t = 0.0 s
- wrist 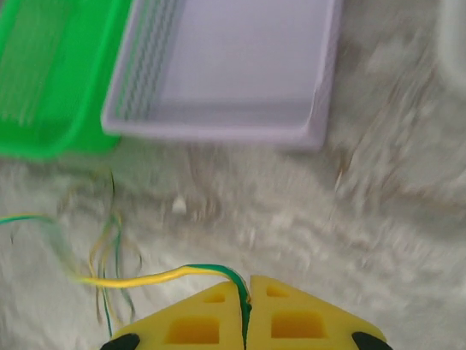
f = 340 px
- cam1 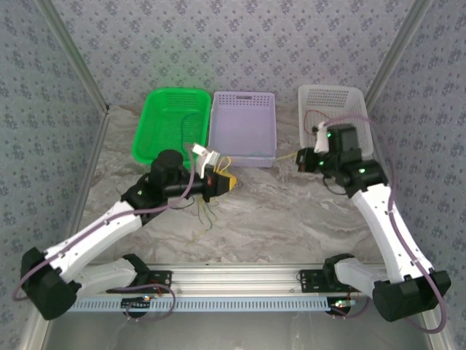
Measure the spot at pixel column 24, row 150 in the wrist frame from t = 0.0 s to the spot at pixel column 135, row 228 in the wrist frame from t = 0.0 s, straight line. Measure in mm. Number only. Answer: 167
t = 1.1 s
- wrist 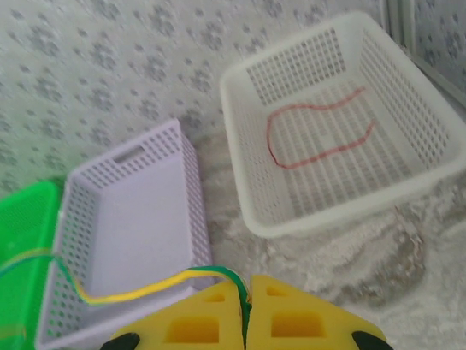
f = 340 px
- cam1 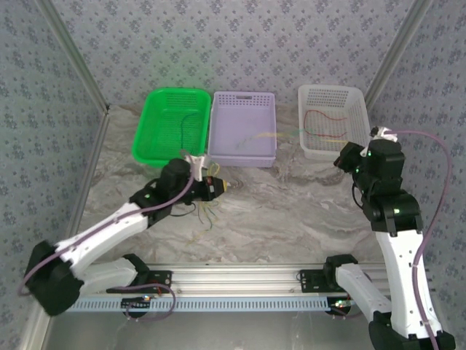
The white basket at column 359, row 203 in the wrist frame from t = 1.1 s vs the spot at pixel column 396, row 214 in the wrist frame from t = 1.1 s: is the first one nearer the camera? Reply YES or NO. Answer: YES
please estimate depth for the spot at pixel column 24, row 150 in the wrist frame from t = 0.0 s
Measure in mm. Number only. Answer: 415
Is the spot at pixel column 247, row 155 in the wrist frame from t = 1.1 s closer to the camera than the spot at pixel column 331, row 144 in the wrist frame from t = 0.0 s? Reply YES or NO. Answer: NO
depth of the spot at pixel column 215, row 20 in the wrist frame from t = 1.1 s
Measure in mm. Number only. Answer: 548
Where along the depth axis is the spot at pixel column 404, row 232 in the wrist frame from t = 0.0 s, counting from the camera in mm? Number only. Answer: 299
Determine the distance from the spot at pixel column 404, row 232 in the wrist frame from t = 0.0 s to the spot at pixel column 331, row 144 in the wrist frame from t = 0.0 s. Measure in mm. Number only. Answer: 111
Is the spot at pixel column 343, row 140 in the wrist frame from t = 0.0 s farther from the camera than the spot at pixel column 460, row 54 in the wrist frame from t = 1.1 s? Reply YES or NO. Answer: NO
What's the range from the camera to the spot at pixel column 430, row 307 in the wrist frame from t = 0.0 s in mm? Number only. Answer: 276
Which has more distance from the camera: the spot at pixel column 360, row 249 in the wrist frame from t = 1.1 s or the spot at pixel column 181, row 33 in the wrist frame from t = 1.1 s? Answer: spot at pixel column 181, row 33 in the wrist frame from t = 1.1 s
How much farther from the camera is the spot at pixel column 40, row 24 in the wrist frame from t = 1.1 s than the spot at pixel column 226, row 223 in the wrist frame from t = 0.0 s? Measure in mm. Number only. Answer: 119
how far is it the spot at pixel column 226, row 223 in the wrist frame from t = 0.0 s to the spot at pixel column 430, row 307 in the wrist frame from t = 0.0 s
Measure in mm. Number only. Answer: 210
